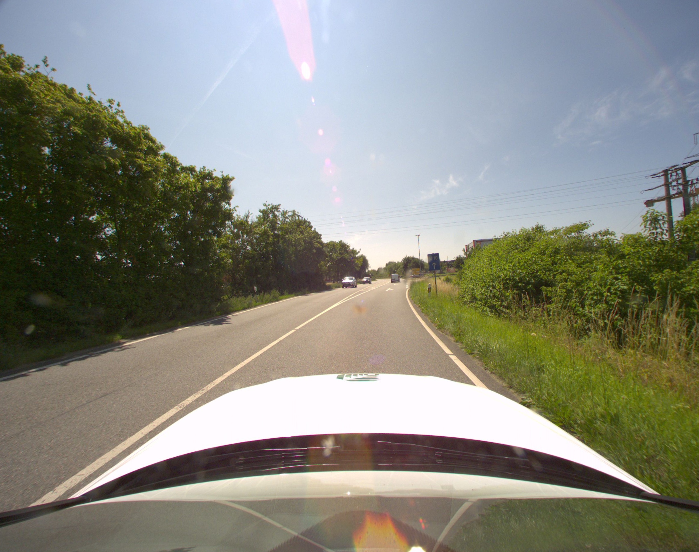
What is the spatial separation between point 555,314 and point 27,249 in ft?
42.5

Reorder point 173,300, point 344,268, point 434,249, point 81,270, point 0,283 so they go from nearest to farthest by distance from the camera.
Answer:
point 0,283, point 81,270, point 173,300, point 434,249, point 344,268

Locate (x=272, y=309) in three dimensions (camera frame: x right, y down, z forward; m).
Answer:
(-3.87, 1.63, 12.35)

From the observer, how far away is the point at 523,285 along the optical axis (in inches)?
311

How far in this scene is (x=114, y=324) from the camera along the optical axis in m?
8.61

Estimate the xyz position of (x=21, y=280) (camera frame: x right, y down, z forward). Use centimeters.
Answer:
(-820, 14, 644)

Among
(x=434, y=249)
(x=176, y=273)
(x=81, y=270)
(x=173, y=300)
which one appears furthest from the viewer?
(x=434, y=249)

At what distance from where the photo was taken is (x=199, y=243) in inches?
548

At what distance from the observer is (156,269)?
1052 cm

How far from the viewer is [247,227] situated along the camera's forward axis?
71.2 feet

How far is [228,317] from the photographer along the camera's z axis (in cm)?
1027

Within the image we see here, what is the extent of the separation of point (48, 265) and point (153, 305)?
10.6 ft

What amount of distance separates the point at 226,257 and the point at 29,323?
941 cm

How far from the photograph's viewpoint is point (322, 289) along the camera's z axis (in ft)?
98.8

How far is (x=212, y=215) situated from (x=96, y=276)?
16.0 feet

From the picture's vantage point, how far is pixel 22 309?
6.53m

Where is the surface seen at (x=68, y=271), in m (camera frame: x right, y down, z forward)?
(-8.18, -0.09, 7.49)

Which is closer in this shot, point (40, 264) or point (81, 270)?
point (40, 264)

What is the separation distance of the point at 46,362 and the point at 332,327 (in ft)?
19.2

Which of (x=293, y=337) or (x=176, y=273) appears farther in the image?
(x=176, y=273)

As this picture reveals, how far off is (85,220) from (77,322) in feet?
9.83

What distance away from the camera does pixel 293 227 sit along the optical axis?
2888 centimetres
